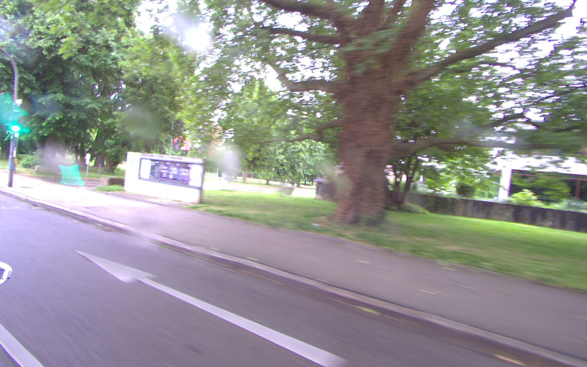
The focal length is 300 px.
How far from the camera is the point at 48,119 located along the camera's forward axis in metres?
20.9

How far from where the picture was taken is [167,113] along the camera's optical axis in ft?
74.3

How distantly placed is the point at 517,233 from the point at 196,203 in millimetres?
14506

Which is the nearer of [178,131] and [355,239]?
[355,239]

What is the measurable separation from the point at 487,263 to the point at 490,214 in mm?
17852

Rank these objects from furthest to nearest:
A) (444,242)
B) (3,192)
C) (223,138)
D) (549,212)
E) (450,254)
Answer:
(549,212) → (223,138) → (3,192) → (444,242) → (450,254)

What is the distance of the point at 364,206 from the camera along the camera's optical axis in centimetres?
915

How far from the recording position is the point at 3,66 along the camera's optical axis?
61.7 feet

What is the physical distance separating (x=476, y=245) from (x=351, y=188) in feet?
13.5

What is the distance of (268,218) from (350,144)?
3.41m

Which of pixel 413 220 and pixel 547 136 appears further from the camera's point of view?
pixel 413 220

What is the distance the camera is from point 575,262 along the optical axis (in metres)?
7.66

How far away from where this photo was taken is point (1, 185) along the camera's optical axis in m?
13.4

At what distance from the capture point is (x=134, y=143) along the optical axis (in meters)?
26.7

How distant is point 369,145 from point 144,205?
827cm

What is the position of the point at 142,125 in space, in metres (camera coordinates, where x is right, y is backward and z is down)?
(-10.48, -20.78, -4.39)

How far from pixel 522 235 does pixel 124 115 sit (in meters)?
25.0

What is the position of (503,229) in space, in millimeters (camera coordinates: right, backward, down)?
(10282, -14865, 1811)

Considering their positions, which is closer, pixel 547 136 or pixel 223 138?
pixel 547 136

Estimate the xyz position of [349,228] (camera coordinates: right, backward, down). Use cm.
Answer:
(157, -865, 101)

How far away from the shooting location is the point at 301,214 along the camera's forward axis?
38.2ft

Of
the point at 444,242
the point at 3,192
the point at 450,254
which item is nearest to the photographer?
the point at 450,254

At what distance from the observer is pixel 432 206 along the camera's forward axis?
22894 mm
